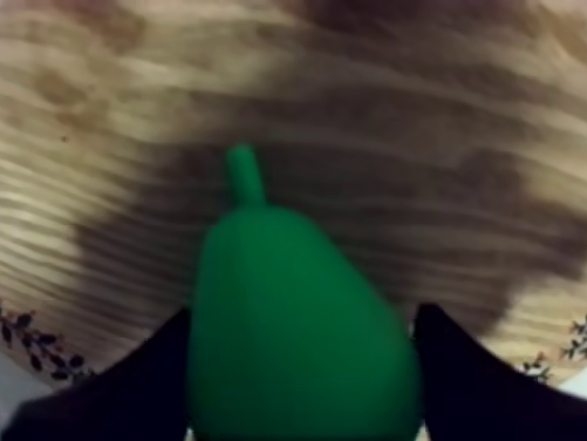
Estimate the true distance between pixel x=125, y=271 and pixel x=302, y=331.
~6.8 centimeters
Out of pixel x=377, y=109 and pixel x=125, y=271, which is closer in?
pixel x=377, y=109
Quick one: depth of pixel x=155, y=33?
~10.1 centimeters
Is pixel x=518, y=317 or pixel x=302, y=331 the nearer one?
pixel x=302, y=331
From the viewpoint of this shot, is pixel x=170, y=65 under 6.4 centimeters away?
no
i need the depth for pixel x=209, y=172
~11.8 centimeters
